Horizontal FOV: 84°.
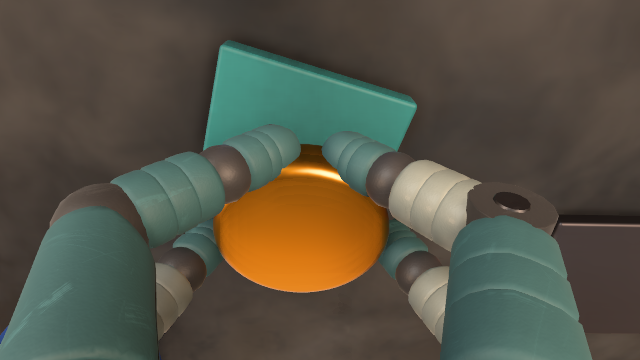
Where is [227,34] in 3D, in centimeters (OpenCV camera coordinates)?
(-3.9, -6.1, 15.1)

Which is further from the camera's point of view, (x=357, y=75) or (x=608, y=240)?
(x=608, y=240)

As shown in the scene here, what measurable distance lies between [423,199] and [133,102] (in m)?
0.142

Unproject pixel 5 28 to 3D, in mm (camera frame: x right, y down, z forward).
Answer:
(-130, -63, 148)

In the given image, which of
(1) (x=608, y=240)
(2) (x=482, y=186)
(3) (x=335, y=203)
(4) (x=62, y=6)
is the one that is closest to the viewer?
(2) (x=482, y=186)

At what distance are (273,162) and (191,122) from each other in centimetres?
8.8

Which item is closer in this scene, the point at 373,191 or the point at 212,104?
the point at 373,191

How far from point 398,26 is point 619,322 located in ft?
0.795

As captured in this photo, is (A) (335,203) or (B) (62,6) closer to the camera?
(A) (335,203)

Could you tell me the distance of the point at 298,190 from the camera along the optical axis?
0.107 metres

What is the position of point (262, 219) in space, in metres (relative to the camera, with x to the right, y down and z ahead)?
(-0.018, 0.013, 0.114)

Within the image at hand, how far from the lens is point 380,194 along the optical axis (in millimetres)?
95

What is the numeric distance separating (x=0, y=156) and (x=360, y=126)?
177mm

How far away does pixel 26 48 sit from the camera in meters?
0.152

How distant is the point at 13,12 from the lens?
145 millimetres

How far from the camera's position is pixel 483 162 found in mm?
185

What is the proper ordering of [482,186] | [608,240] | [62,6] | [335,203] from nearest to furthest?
[482,186] < [335,203] < [62,6] < [608,240]

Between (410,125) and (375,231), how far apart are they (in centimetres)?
7.5

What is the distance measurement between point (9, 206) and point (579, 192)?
30.8 centimetres

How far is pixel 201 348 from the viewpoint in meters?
0.256

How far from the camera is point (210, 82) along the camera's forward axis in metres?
0.161

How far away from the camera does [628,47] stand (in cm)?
15.7

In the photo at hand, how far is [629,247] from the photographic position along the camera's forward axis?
0.203 meters
